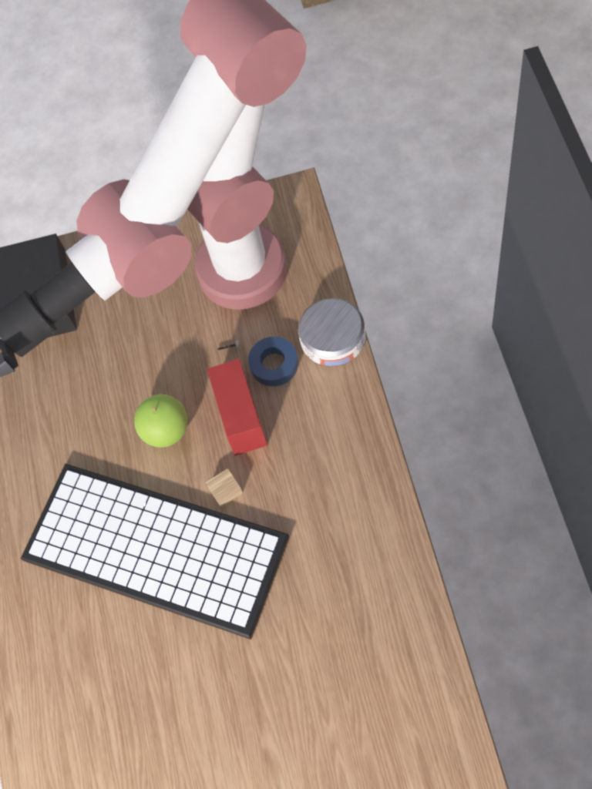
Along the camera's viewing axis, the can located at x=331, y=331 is 4 ft out.
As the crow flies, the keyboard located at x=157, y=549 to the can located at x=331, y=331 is 1 ft.
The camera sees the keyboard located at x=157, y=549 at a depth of 4 ft.
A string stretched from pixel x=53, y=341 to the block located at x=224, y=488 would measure 1 ft.
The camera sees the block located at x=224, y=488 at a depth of 4 ft.
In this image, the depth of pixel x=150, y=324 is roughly 5 ft.
